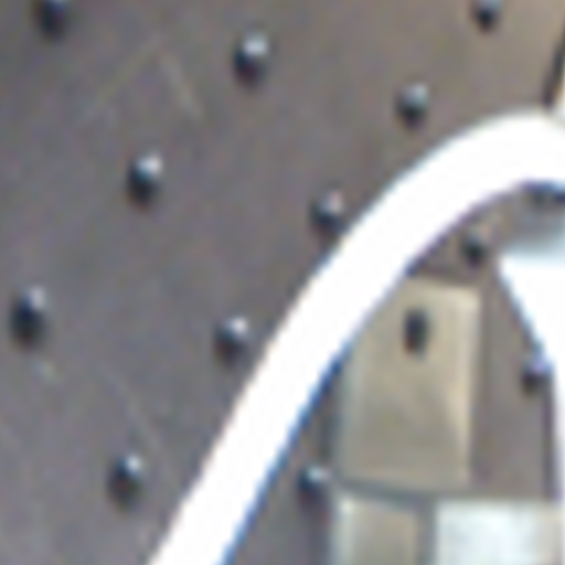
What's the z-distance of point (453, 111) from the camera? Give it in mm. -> 207 millimeters
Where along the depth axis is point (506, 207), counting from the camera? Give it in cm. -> 21.6 centimeters
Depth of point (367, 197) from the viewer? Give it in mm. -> 196 millimeters
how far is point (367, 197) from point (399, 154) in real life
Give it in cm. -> 1.0 centimeters
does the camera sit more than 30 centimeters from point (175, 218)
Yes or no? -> no
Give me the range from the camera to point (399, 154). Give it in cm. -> 20.0 centimeters
